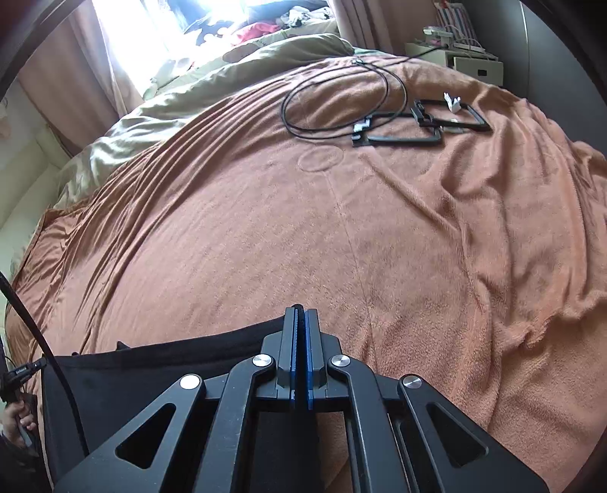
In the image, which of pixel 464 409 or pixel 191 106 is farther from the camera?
pixel 191 106

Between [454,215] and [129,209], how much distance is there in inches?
21.29

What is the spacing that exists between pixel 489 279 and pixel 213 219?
1.003 feet

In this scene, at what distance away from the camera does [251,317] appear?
20.2cm

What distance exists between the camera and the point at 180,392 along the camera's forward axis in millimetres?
60

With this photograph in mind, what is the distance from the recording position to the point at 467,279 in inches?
6.05

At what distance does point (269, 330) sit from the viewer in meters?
0.156

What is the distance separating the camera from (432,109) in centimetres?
26.7

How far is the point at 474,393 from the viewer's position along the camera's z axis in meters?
0.107

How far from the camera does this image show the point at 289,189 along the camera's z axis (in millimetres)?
283

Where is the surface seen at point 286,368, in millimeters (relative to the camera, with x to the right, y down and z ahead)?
(-5, 38, 77)

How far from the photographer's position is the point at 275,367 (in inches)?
3.16

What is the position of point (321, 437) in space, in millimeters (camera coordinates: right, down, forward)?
(14, 117, 125)

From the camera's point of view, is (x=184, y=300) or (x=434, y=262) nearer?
(x=434, y=262)

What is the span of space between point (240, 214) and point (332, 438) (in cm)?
25.0

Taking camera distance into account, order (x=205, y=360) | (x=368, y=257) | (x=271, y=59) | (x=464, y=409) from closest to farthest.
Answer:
(x=464, y=409) → (x=205, y=360) → (x=368, y=257) → (x=271, y=59)

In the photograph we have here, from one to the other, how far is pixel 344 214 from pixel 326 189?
0.155 ft

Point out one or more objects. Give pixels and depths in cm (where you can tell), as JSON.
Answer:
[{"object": "orange blanket", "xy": [379, 247], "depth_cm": 20.2}, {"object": "olive duvet", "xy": [190, 87], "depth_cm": 62.8}, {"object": "white cabinet", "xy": [466, 61]}]
